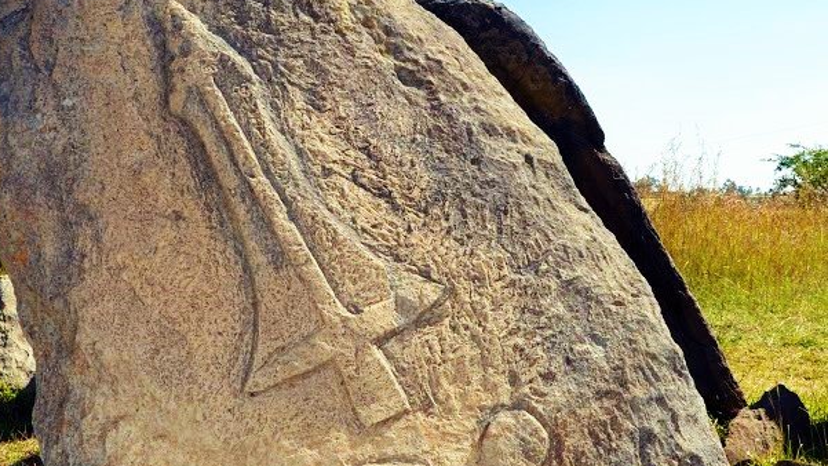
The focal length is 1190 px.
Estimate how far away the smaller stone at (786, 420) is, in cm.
486.7
